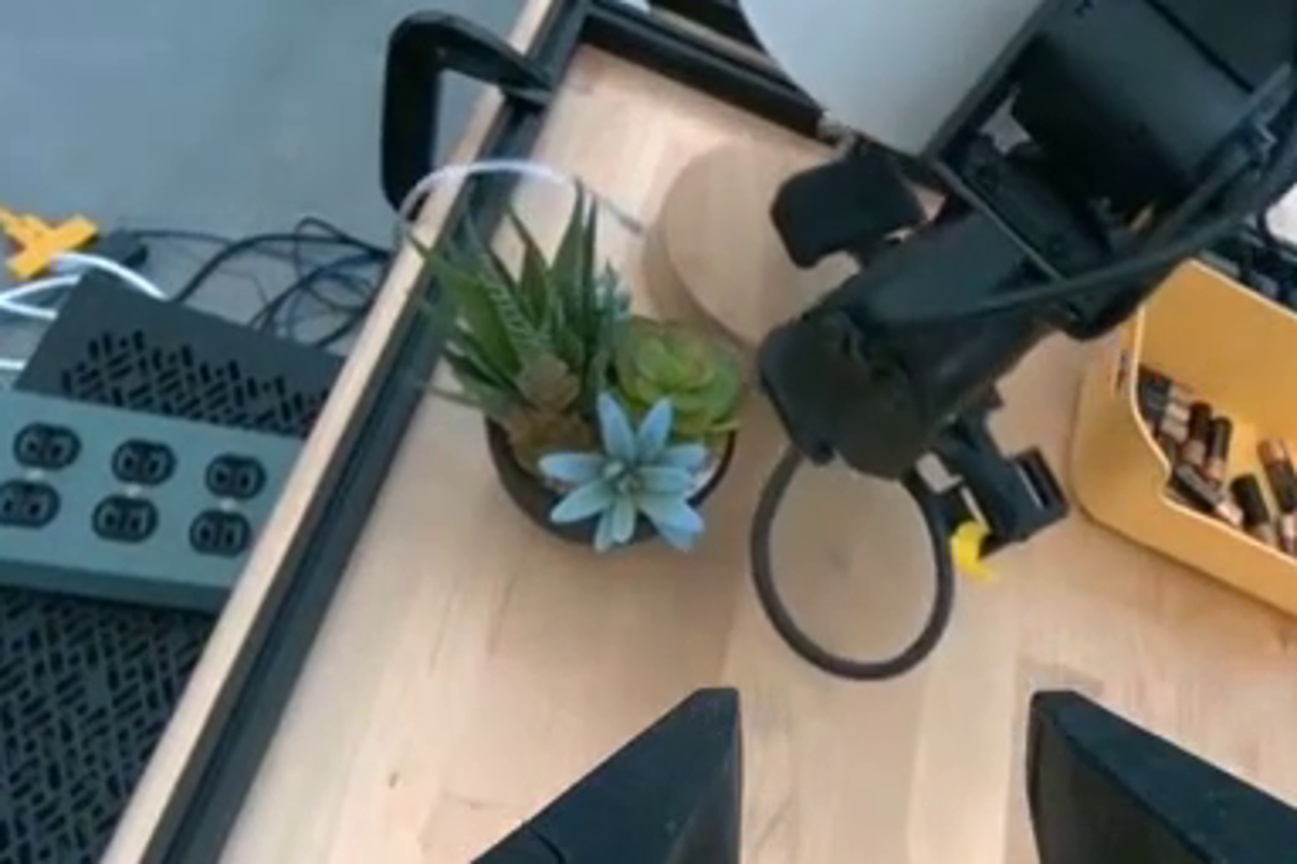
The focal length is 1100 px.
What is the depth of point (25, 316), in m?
1.278
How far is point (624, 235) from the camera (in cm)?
55.6
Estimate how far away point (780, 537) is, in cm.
51.6
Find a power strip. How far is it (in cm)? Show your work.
Pixel: (69, 469)
Edges: (52, 592), (78, 400)
Size in pixels = sqrt((78 - 52)^2 + (592 - 400)^2) = 194 px
True size: about 11.8 cm
Distance from the camera = focal length * true size / size in pixels = 1100 * 11.8 / 194 = 66.9 cm
